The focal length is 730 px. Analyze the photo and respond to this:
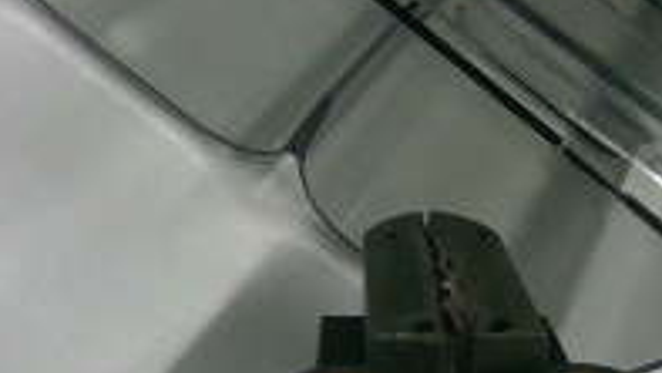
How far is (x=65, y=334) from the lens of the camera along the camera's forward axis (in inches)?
3.86

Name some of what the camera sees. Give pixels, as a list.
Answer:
- box wall (583, 52)

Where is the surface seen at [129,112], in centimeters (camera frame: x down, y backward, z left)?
(-1.2, -11.9, 3.2)

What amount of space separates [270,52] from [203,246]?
0.130 feet

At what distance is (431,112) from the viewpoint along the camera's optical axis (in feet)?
0.452

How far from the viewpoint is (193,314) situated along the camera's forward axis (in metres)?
0.106

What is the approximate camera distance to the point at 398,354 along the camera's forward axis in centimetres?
7.3

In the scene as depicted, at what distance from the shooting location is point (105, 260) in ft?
0.345

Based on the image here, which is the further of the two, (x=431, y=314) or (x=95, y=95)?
(x=95, y=95)

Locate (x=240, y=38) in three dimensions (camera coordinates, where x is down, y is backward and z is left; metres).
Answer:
(-0.026, -0.131, 0.016)

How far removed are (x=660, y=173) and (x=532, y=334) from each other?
0.026m

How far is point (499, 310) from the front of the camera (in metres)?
0.077

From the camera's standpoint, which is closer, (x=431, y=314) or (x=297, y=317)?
(x=431, y=314)

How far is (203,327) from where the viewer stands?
0.105 meters

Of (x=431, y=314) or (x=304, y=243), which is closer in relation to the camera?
(x=431, y=314)

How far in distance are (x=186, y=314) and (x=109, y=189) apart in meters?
0.022

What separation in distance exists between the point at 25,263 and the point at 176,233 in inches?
0.85

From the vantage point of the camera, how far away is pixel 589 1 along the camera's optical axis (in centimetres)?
18.0
